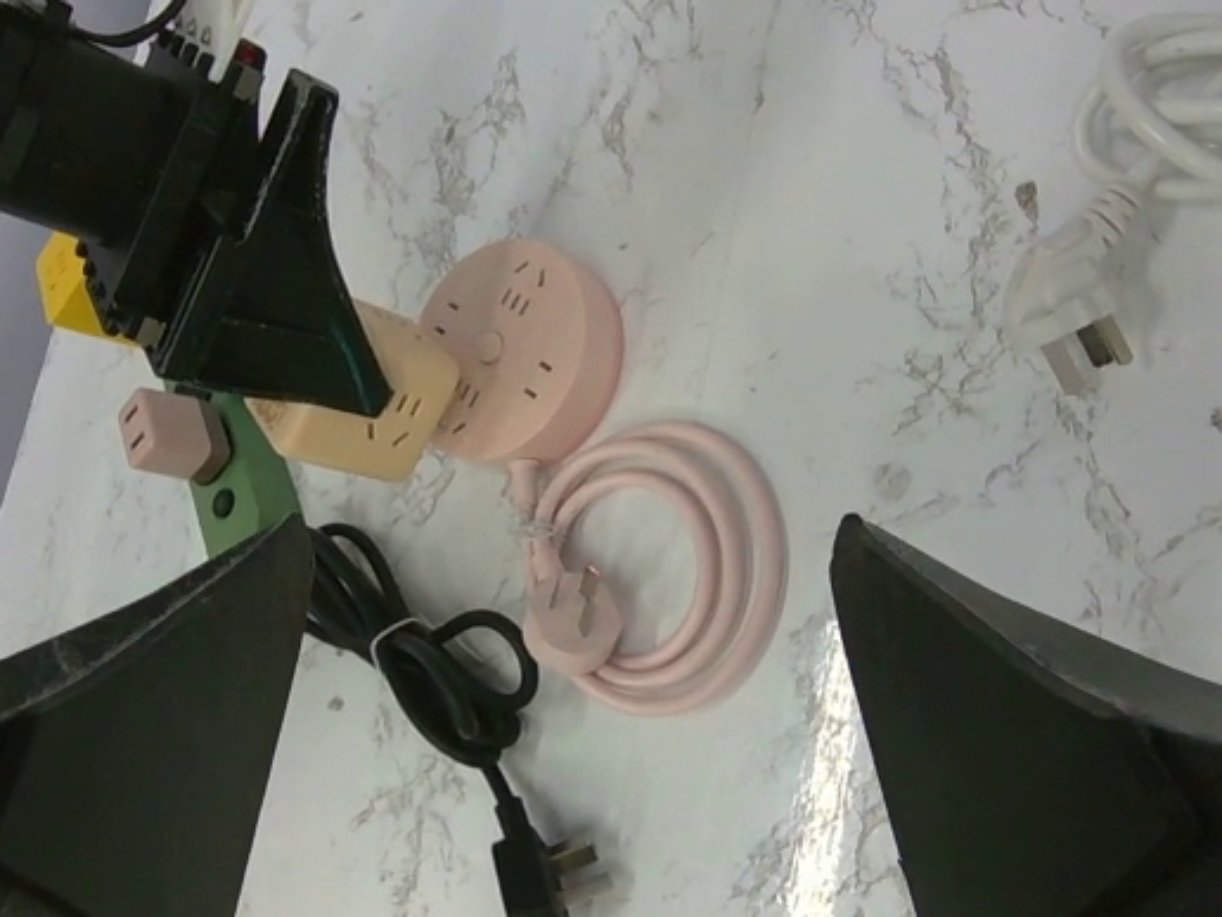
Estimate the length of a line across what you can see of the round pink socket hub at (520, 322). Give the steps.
Physical size: about 9.7 cm
Edge pixels: (517, 240), (527, 457)
Size in pixels = sqrt((527 - 517)^2 + (457 - 240)^2) = 217 px
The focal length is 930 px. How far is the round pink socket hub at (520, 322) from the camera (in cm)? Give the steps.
Depth = focal length * physical size / size in pixels = 930 * 9.7 / 217 = 41.6 cm
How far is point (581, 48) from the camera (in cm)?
45.6
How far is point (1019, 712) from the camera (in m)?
0.087
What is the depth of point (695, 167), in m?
0.398
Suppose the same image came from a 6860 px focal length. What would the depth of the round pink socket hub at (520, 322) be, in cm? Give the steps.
Depth = focal length * physical size / size in pixels = 6860 * 9.7 / 217 = 306.6 cm
